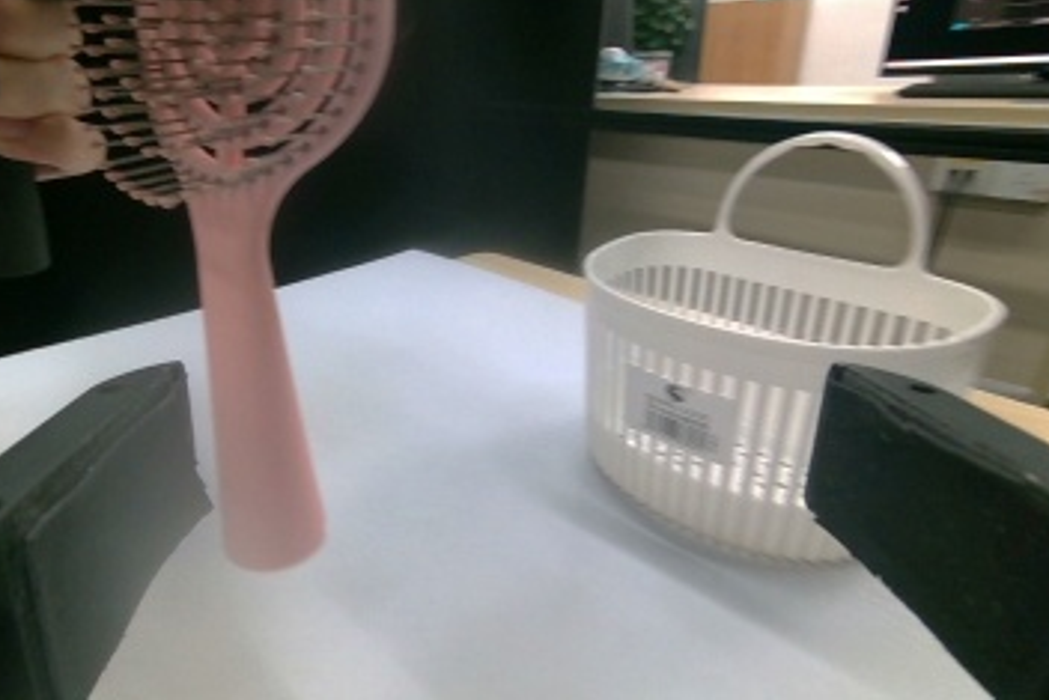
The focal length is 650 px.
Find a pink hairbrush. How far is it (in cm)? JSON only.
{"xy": [248, 84], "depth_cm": 15.0}
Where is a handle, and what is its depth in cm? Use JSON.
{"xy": [889, 162], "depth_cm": 26.9}
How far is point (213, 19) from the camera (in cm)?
14.2
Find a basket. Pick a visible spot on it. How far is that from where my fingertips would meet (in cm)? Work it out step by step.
Where the fingertips would meet: pixel (491, 379), depth ≈ 11.2 cm
Basket: pixel (680, 454), depth ≈ 26.5 cm
Ahead = object depth - fingertip depth = 26.5 - 11.2 = 15.3 cm
Right of the fingertips ≈ 9.0 cm
Down from the fingertips ≈ 4.0 cm
Straight-line distance = √(ahead² + right² + down²) = √(15.3² + 9.0² + 4.0²) = 18.2 cm
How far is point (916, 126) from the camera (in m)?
0.936
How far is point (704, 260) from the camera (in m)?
0.341
